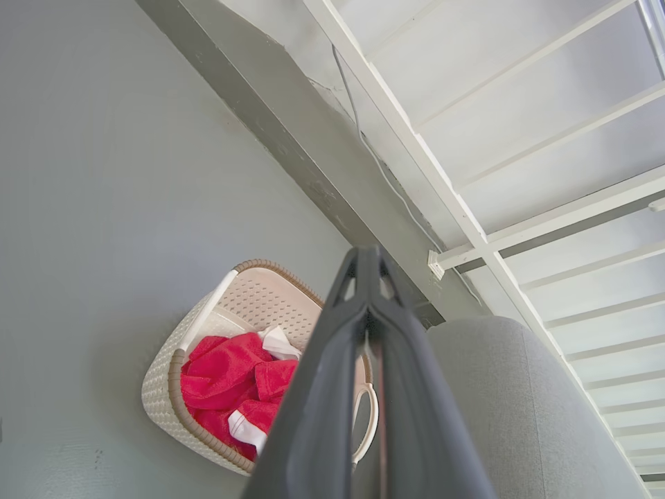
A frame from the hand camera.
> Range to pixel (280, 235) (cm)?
69.9
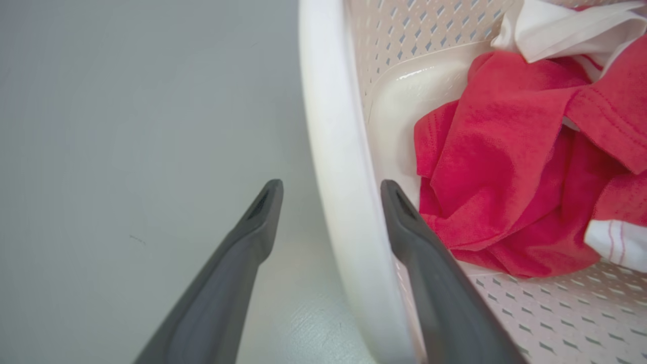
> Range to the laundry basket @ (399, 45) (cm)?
16.5
